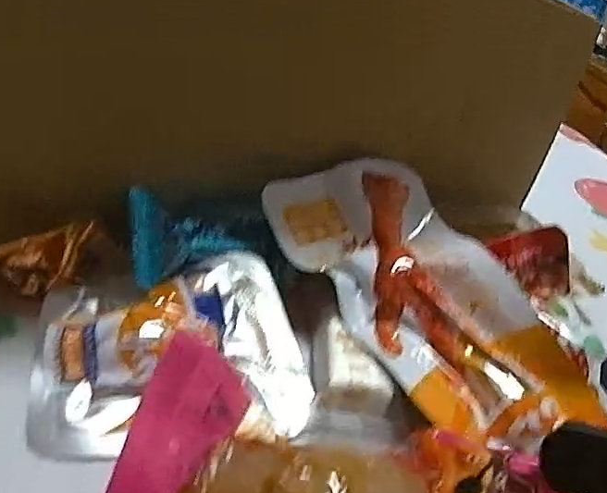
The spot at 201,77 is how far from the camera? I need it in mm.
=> 181
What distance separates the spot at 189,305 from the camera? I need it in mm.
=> 178
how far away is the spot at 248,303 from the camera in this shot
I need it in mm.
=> 185
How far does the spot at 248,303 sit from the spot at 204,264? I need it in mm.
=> 21
